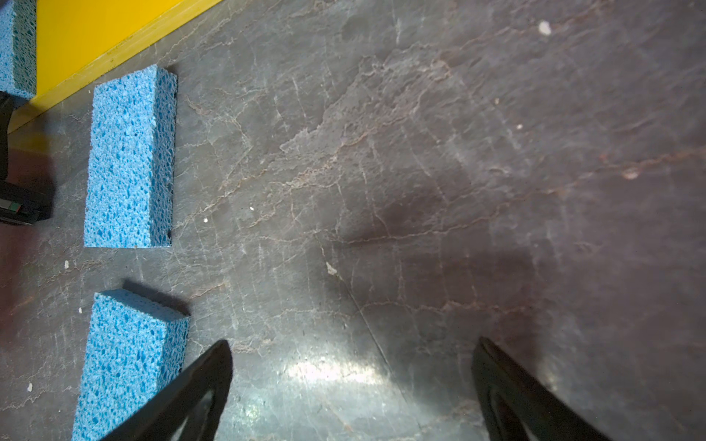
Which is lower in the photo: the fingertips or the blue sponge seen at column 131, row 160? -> the fingertips
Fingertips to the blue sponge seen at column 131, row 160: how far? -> approx. 7.6 inches
